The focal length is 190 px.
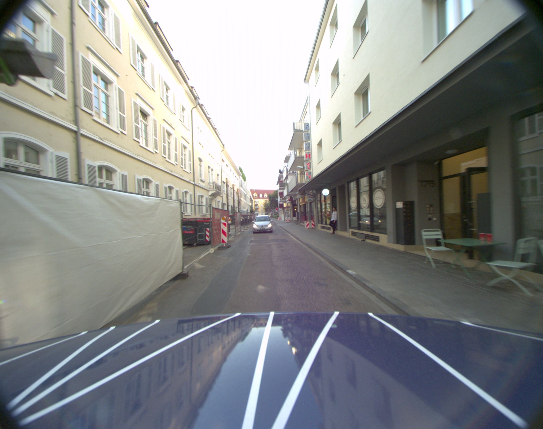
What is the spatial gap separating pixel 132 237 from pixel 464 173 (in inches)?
377

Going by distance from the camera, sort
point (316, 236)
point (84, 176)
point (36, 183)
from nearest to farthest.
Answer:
point (36, 183) < point (84, 176) < point (316, 236)

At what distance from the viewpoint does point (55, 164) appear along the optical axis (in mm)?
6341

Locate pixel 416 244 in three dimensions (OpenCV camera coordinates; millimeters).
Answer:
(4972, 948, 6590)

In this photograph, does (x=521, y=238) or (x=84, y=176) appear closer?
(x=521, y=238)

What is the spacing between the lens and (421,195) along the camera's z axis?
21.1ft

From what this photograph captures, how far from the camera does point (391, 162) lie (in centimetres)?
689

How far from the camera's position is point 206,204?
22247 millimetres

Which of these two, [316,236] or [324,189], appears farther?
[324,189]

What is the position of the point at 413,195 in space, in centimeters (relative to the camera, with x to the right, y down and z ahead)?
(492, -74, 665)

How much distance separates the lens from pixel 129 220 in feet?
9.59

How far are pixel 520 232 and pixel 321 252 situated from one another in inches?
208

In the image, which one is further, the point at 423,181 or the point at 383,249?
the point at 383,249

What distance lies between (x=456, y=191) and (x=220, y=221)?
954 cm

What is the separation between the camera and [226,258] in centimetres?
768

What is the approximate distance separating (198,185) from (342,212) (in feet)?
47.4

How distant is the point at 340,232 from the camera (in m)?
12.1

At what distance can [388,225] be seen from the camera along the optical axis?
722 cm

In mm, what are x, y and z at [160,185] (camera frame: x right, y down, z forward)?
(-7488, -2085, 12770)

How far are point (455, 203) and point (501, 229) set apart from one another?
3309 millimetres

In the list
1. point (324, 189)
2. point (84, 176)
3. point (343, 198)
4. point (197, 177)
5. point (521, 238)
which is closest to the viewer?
point (521, 238)

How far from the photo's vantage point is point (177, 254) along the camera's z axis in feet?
14.6

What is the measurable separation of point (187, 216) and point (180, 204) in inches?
56.8
